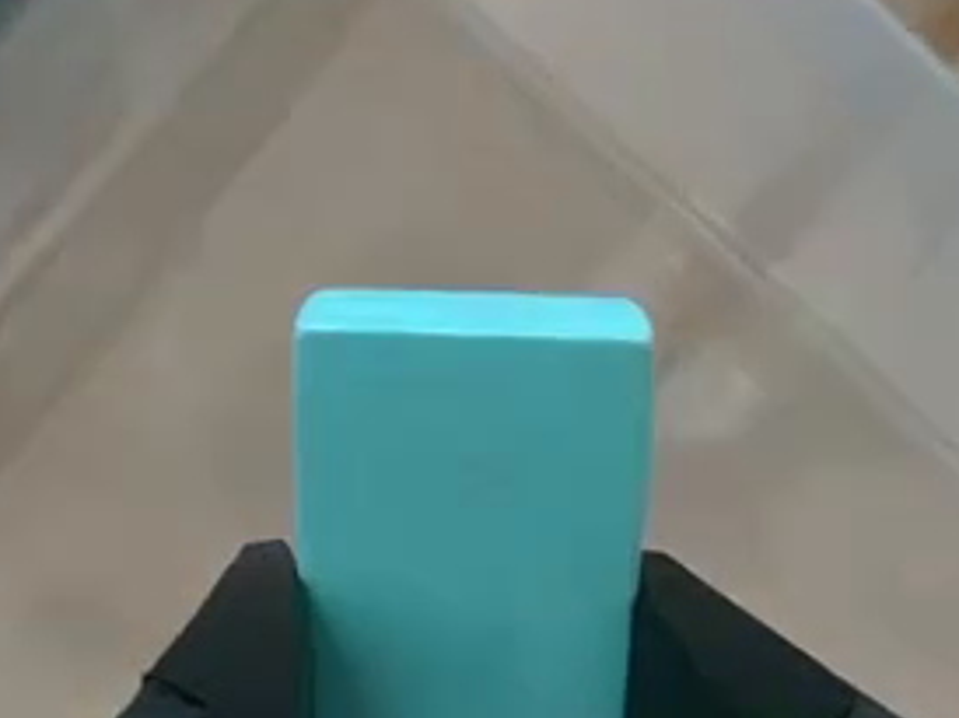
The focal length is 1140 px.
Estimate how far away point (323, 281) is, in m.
0.14
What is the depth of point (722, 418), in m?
0.14
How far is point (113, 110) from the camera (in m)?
0.14
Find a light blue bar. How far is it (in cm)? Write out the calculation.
Pixel: (467, 390)
Edge pixels: (313, 610), (628, 622)
Size in pixels = sqrt((628 - 313)^2 + (622 - 610)^2) = 315 px
True size ≈ 2.6 cm
Depth = focal length * true size / size in pixels = 1140 * 2.6 / 315 = 9.4 cm
